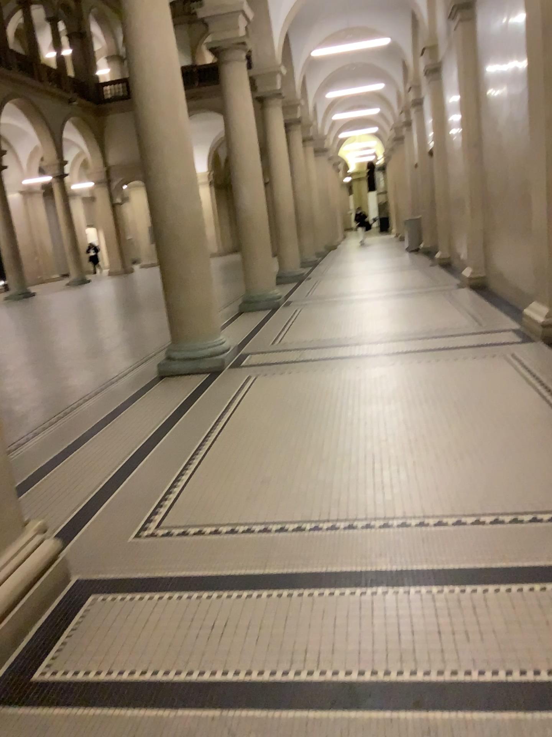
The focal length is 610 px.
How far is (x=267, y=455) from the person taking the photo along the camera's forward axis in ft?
12.6

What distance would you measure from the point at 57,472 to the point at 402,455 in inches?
86.1

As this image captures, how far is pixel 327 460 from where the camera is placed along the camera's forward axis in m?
3.62

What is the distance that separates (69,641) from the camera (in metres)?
2.23

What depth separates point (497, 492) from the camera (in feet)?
9.88

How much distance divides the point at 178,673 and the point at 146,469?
198 centimetres

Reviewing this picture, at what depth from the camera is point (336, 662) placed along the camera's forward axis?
1.94m

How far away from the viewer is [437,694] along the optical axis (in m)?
1.80

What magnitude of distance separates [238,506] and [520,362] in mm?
2751

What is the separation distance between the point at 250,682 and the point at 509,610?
919 mm

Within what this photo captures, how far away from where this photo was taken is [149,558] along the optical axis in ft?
8.98

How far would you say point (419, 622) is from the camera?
210cm

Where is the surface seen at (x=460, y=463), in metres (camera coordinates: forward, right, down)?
(3.39, 1.03, 0.57)

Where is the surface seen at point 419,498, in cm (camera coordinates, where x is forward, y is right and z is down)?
(304, 72, 68)

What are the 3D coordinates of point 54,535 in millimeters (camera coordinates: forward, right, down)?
(3041, -1094, 870)

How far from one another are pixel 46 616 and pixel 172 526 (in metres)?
0.76

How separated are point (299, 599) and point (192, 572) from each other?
1.67 feet

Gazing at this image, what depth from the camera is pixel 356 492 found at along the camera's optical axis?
3162 mm
